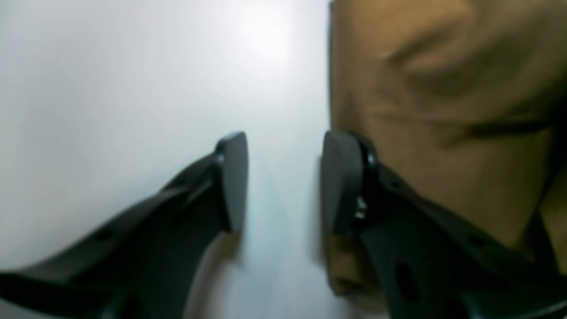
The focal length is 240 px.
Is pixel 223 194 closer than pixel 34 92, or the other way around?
pixel 223 194

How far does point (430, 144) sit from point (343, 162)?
0.255 feet

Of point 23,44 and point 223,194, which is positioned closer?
point 223,194

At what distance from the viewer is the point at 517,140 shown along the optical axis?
14.0cm

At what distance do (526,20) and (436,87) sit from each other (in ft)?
0.186

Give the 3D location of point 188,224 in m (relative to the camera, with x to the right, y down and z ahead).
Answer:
(-0.031, 0.020, 0.076)

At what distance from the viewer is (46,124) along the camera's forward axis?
0.120m

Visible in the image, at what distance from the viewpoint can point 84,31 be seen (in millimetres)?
124

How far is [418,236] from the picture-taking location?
2.61 inches

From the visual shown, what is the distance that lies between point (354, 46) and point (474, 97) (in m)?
0.076

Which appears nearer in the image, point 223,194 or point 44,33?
point 223,194

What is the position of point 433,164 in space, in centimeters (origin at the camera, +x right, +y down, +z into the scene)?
(7.9, 0.1, 13.0)

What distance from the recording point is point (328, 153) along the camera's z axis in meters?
0.105

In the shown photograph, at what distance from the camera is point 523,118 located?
0.452 feet

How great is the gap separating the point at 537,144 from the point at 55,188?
0.266 metres

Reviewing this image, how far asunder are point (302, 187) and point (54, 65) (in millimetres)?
143

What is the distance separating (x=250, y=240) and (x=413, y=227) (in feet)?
0.263

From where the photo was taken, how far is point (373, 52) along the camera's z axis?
0.127 meters

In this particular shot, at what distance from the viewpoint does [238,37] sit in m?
0.129

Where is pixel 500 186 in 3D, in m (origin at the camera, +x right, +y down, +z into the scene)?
(0.123, 0.014, 0.138)

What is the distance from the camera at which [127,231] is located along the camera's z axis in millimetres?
56
